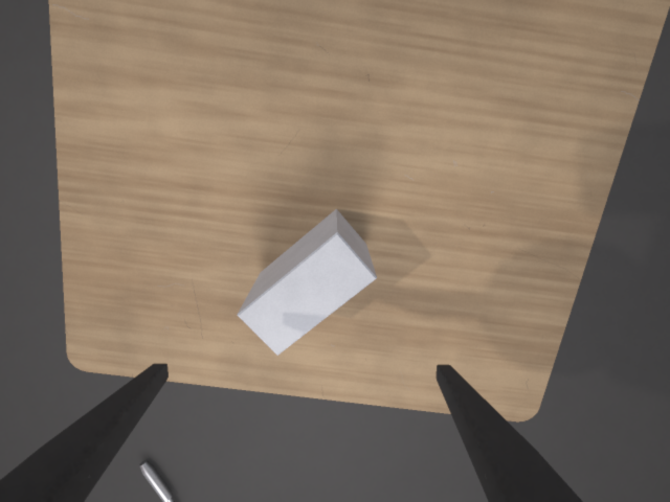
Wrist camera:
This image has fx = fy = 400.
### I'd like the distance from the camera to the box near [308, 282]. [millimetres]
189 millimetres

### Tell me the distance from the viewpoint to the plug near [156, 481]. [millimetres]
294 millimetres

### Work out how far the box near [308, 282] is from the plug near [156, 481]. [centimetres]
22.3 centimetres

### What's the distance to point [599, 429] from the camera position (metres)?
0.291 metres

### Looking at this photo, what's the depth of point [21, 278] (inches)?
10.2 inches

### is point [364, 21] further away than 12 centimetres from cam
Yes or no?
Yes

